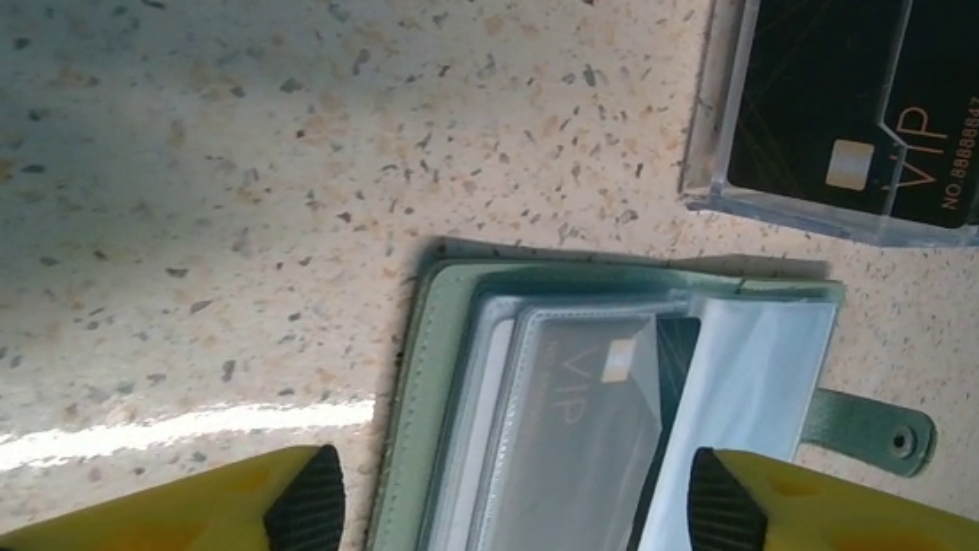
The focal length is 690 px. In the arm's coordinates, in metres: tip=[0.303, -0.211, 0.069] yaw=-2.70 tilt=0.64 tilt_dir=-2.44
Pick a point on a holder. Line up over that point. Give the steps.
Holder: at (507, 532)
Going straight down, the gripper lands at: (347, 325)
Offset right in the picture ≈ 0.028 m
Offset up in the picture ≈ -0.055 m
Picture right, in the arm's axes = (cos(yaw), sin(yaw)) = (cos(-2.70), sin(-2.70)) = (-0.904, -0.427)
Picture up, in the arm's axes = (-sin(yaw), cos(yaw)) = (0.427, -0.904)
Move = offset right × picture right + offset up × picture up = 0.028 × (-0.904, -0.427) + (-0.055) × (0.427, -0.904) = (-0.049, 0.038) m
New position = tip + move = (0.303, -0.211) + (-0.049, 0.038) = (0.254, -0.173) m
Distance to move = √((-0.049)² + 0.038²) = 0.062 m
Lined up already (within 0.02 m)? 0.062 ≥ 0.02, so no
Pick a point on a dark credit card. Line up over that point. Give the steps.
Dark credit card: at (648, 410)
Going straight down, the gripper lands at: (347, 325)
Offset right in the picture ≈ 0.071 m
Offset up in the picture ≈ -0.037 m
Picture right, in the arm's axes = (cos(yaw), sin(yaw)) = (cos(-2.70), sin(-2.70)) = (-0.904, -0.427)
Picture up, in the arm's axes = (-sin(yaw), cos(yaw)) = (0.427, -0.904)
Move = offset right × picture right + offset up × picture up = 0.071 × (-0.904, -0.427) + (-0.037) × (0.427, -0.904) = (-0.080, 0.003) m
New position = tip + move = (0.303, -0.211) + (-0.080, 0.003) = (0.223, -0.208) m
Distance to move = √((-0.080)² + 0.003²) = 0.080 m
Lined up already (within 0.02 m)? 0.080 ≥ 0.02, so no
